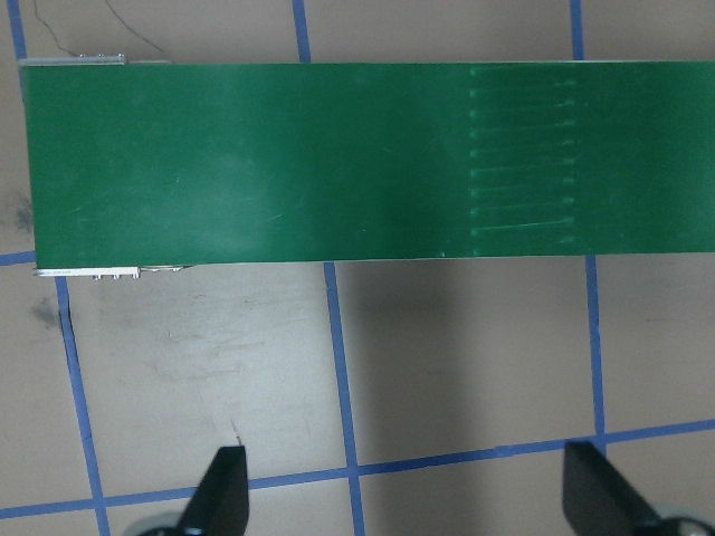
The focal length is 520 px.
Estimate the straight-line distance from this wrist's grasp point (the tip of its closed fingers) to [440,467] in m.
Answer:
0.370

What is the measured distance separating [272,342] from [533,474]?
0.933 feet

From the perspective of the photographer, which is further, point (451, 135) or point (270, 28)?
point (270, 28)

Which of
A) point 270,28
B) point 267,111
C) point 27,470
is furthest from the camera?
point 27,470

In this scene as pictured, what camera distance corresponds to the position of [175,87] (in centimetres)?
38.4

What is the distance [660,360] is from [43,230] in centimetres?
55.2

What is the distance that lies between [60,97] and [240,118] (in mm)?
132

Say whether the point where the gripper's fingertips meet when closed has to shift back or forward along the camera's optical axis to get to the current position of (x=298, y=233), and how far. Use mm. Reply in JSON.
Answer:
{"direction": "forward", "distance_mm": 237}

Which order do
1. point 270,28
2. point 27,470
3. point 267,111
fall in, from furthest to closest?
point 27,470, point 270,28, point 267,111

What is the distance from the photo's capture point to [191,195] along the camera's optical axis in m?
0.392

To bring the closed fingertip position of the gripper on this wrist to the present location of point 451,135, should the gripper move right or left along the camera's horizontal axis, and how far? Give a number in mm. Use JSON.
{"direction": "right", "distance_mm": 57}

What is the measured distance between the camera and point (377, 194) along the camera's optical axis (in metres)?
0.399

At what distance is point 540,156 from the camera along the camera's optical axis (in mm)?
405

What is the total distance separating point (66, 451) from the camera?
0.482m

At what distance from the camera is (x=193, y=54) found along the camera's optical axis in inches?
17.75

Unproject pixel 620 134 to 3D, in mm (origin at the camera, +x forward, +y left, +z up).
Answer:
(406, -203, 104)

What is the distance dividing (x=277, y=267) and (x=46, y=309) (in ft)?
0.699

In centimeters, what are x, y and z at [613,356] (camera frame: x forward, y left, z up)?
(49.5, -24.1, -8.6)

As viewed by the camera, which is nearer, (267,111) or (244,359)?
(267,111)

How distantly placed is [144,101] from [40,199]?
0.108 meters

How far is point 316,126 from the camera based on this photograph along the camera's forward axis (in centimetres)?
39.3

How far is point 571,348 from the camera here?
493 mm

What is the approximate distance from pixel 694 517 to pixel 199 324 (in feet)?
1.685

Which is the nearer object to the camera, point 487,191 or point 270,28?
point 487,191

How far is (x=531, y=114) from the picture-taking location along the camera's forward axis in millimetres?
402

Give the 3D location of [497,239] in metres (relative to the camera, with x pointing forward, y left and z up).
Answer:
(0.406, -0.106, 0.022)

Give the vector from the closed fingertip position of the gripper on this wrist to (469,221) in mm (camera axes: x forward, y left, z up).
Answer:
(244, -72, 94)
